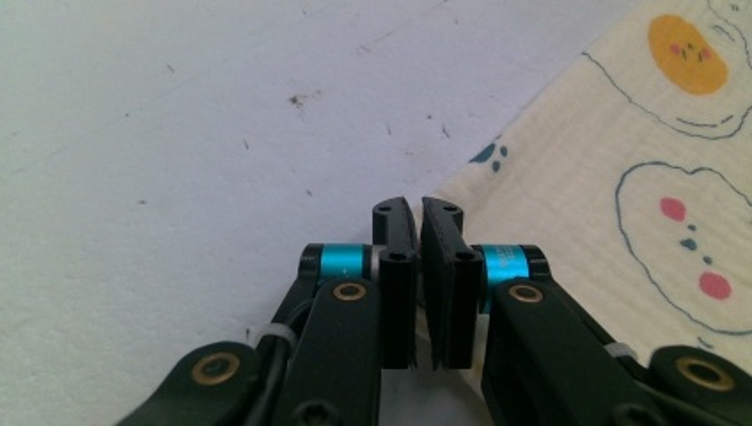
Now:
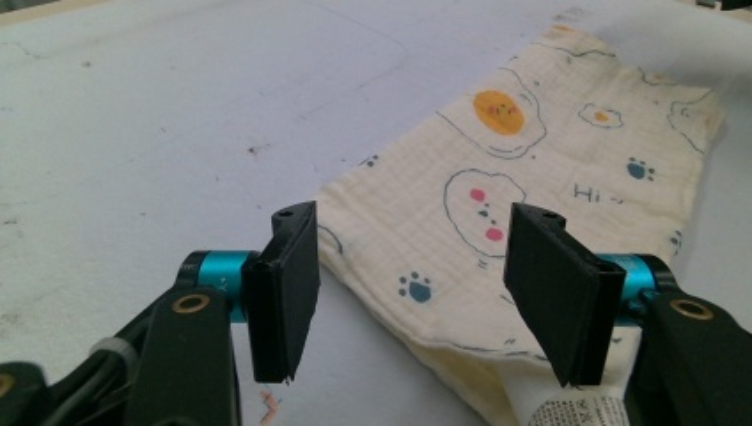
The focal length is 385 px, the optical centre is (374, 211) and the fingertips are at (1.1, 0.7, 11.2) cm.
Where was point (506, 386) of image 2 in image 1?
out of view
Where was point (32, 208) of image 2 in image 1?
out of view
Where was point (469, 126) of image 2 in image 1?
[641, 82]
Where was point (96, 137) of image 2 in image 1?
[81, 80]
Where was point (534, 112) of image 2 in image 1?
[741, 54]
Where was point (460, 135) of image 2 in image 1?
[626, 103]
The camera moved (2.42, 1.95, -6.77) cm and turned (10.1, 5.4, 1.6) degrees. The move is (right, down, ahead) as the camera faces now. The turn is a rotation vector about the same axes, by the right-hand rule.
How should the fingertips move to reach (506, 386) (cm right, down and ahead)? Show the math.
Match in image 1: out of view, so can't triangulate
Estimated depth ≈ 12.3 cm
Right of the camera = (x - centre x) × depth / focal length = (506 - 374) × 12.3 / 385 = 4.2 cm
Down from the camera = (y - centre y) × depth / focal length = (386 - 211) × 12.3 / 385 = 5.6 cm
Offset = (right, down, depth) - fingertips = (4.2, 5.6, 12.3) - (1.1, 0.7, 11.2) = (3.1, 4.9, 1.1) cm
Between the fingers? no
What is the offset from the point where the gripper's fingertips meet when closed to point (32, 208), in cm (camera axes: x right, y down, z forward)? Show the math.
Match in image 1: out of view, so can't triangulate
Estimated depth ≈ 18.3 cm
Right of the camera ≈ -16.4 cm
Down from the camera ≈ -0.2 cm
Offset = (right, down, depth) - fingertips = (-16.4, -0.2, 18.3) - (1.1, 0.7, 11.2) = (-17.5, -0.9, 7.1) cm
Between the fingers? no
